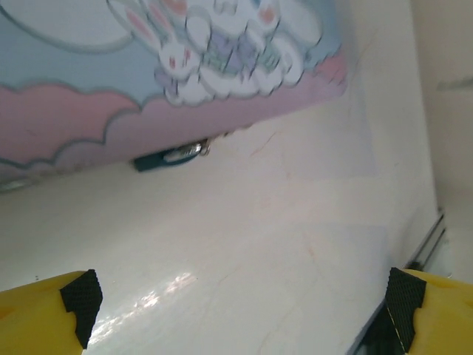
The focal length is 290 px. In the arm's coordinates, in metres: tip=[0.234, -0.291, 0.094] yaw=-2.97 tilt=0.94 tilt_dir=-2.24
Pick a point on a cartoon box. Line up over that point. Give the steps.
Cartoon box: pixel (111, 111)
Going straight down, the gripper lands at: (134, 260)
Offset right in the picture ≈ -0.042 m
Offset up in the picture ≈ 0.048 m
Picture right, in the arm's axes = (cos(yaw), sin(yaw)) = (cos(-2.97), sin(-2.97)) = (-0.985, -0.171)
Picture up, in the arm's axes = (-sin(yaw), cos(yaw)) = (0.171, -0.985)
Move = offset right × picture right + offset up × picture up = -0.042 × (-0.985, -0.171) + 0.048 × (0.171, -0.985) = (0.050, -0.040) m
Target = tip + move = (0.234, -0.291) + (0.050, -0.040) = (0.284, -0.331) m
Distance to move = √(0.050² + (-0.040)²) = 0.064 m
Already lined up (within 0.02 m)? 0.064 ≥ 0.02, so no
